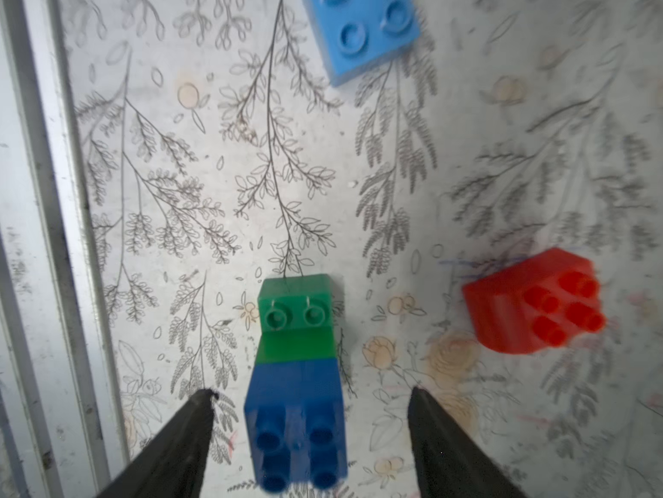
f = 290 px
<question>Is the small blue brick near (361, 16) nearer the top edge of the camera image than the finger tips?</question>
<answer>Yes.</answer>
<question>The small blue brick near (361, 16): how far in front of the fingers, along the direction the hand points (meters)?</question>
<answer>The small blue brick near (361, 16) is 0.057 meters ahead.</answer>
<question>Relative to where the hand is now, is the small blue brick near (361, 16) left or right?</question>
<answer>Right, judging by the image.</answer>
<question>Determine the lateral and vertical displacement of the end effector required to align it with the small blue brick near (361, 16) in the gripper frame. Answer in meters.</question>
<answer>To center the small blue brick near (361, 16) on the tool axis, the gripper moves 0.016 meters right and 0.107 meters up.</answer>
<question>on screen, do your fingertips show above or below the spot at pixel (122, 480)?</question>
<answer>In the photo, the fingertips are above the spot at pixel (122, 480).</answer>
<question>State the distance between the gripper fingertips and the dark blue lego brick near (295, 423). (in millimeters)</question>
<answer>About 9 millimeters straight-line.</answer>
